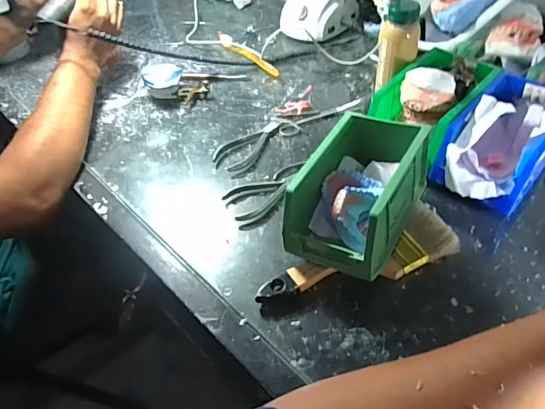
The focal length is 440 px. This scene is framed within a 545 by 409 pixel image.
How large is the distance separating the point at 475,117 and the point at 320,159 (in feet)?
0.658

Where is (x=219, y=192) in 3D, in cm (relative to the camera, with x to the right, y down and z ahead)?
(-6.9, -1.6, 57.2)

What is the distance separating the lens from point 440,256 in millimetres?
467

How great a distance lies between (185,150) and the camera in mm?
631

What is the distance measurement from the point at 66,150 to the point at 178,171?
0.143 meters

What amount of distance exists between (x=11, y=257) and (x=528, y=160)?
78.3cm

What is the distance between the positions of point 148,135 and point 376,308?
1.366 feet

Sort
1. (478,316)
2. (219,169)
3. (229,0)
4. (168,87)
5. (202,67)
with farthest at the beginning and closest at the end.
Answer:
(229,0), (202,67), (168,87), (219,169), (478,316)

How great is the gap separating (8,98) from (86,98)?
0.210m

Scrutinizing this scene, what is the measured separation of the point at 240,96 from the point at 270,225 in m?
0.274

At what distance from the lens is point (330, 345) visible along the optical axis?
423mm

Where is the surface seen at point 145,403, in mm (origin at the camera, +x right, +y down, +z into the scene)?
(-319, 500, 1118)

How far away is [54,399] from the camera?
1.109 metres

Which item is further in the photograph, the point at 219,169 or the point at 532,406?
the point at 219,169

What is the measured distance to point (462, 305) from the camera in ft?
1.443

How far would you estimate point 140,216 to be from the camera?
1.823ft

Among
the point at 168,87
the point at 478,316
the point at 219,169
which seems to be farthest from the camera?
the point at 168,87

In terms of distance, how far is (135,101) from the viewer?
718 millimetres

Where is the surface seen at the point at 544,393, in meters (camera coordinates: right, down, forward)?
(0.186, 0.129, 0.295)

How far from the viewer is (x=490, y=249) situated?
0.482m

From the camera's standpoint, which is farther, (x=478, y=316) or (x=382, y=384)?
(x=478, y=316)

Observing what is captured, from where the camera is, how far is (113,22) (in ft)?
2.187

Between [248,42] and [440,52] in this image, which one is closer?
[440,52]
